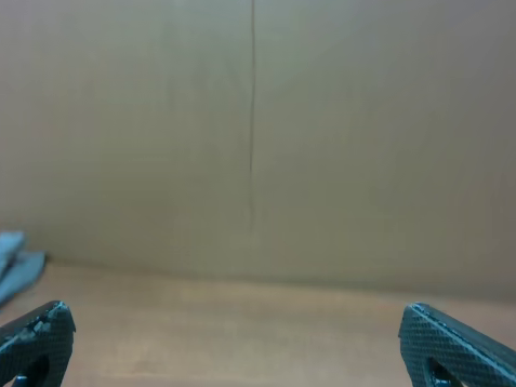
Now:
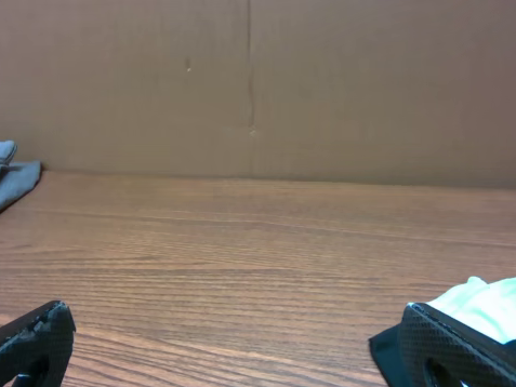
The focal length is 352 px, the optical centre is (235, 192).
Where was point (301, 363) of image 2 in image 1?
out of view
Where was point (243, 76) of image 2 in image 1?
[244, 187]
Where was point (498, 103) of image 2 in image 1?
[476, 221]
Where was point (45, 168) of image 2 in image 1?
[49, 258]
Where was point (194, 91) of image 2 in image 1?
[198, 198]
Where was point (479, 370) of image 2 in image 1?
on the gripper
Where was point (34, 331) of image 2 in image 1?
on the gripper
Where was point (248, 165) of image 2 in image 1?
[246, 268]
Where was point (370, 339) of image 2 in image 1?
out of view
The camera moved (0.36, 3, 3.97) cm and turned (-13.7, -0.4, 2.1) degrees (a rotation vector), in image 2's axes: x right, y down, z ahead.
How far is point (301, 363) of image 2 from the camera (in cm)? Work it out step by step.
In image 1: out of view, so can't triangulate
Estimated depth ≈ 29.4 cm
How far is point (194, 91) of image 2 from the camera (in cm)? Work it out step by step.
In image 1: (198, 198)
Lens distortion: small
Without the rotation = (198, 198) rotated by (13.7, 0.4, -2.1) degrees = (198, 114)
Parallax in y = 114 - 91 = 23 px
Pixels from centre = 114 - 192 = -78 px
Depth = (focal length * move down - pixels from centre * move ahead) / parallax = (352 * 3 - (-78) * 3.97) / 23 = (1056 - (-309.66)) / 23 = 1365.66 / 23 = 59.4 cm
